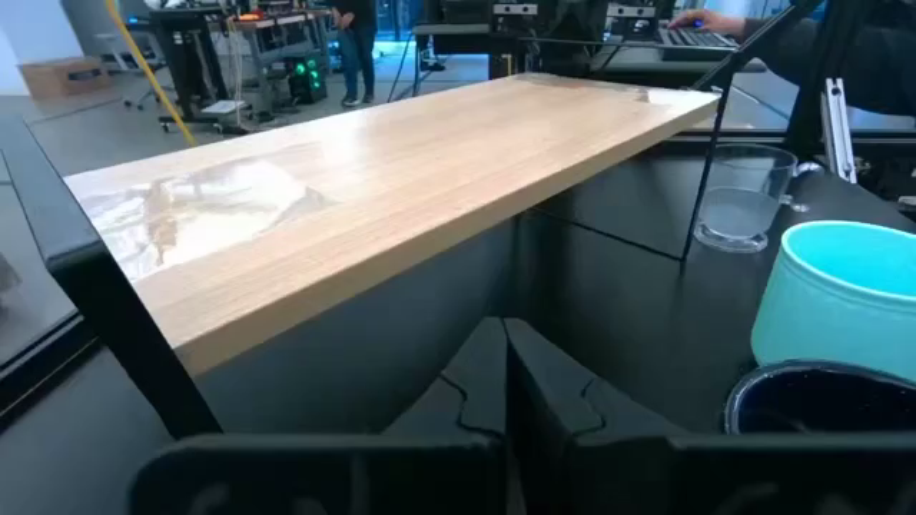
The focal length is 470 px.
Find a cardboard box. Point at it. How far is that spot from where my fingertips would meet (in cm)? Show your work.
Where the fingertips would meet: at (504, 343), depth: about 11.0 cm
Cardboard box: at (75, 76), depth: about 436.4 cm
Ahead = object depth - fingertip depth = 436.4 - 11.0 = 425.4 cm
Right of the fingertips: about -369.1 cm
Down from the fingertips: about -178.9 cm
Total distance = sqrt(ahead^2 + right^2 + down^2) = sqrt(425.4^2 + (-369.1)^2 + (-178.9)^2) = 590.9 cm
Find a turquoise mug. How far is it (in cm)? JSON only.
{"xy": [837, 306], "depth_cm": 22.6}
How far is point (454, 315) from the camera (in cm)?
36.4
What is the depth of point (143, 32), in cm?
355.5
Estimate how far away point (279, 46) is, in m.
4.18
